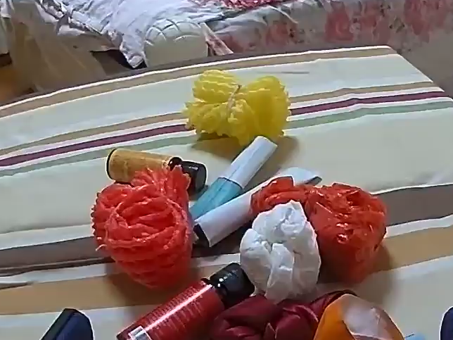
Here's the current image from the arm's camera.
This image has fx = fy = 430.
Suppose a bug flipped the camera feed horizontally. Would the red bottle at (182, 319) then show up to the left or right of the white wad? Right.
Sweeping across the image from its left edge, which of the white wad or the red bottle at (182, 319) would the gripper draw level with first? The red bottle.
With one ping from a sonar on the camera, would it pick up the echo off the white-teal tube before the one off the red bottle at (182, 319)? No.
Is the sign of range_to(the red bottle at (182, 319)) minus range_to(the white-teal tube) positive or negative? Negative.
If the items were listed from top to bottom as they appear in the image, would the white wad come before the red bottle at (182, 319)? Yes.
